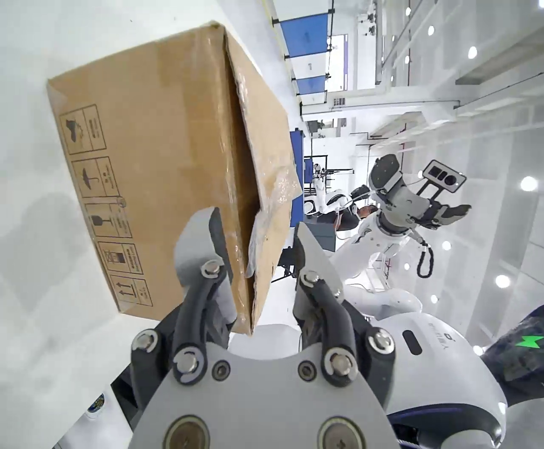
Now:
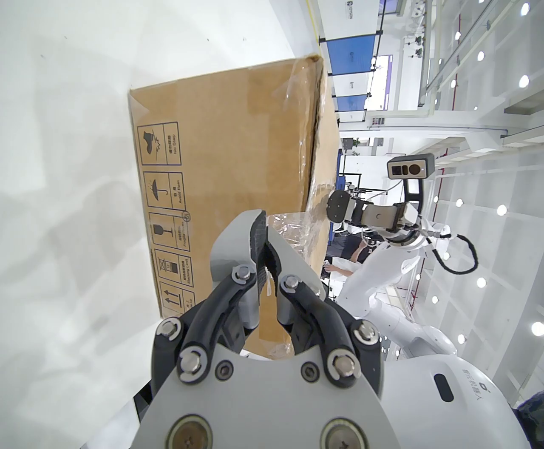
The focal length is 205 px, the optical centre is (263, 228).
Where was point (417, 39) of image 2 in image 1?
[369, 16]
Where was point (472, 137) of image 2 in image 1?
[427, 110]
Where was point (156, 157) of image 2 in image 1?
[81, 145]
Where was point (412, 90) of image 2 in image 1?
[369, 69]
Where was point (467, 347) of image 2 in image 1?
[440, 305]
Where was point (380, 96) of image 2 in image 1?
[339, 77]
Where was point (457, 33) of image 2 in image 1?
[407, 9]
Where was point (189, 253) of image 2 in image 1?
[132, 239]
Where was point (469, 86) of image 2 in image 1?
[422, 61]
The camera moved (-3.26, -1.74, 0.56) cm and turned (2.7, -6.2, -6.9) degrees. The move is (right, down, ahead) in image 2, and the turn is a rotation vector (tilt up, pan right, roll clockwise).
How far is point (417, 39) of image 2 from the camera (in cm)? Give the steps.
In image 1: (369, 16)
Lens distortion: too large to triangulate
Depth ≈ 400.4 cm
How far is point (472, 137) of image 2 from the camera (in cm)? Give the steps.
In image 1: (427, 110)
Lens distortion: too large to triangulate
Depth ≈ 364.2 cm
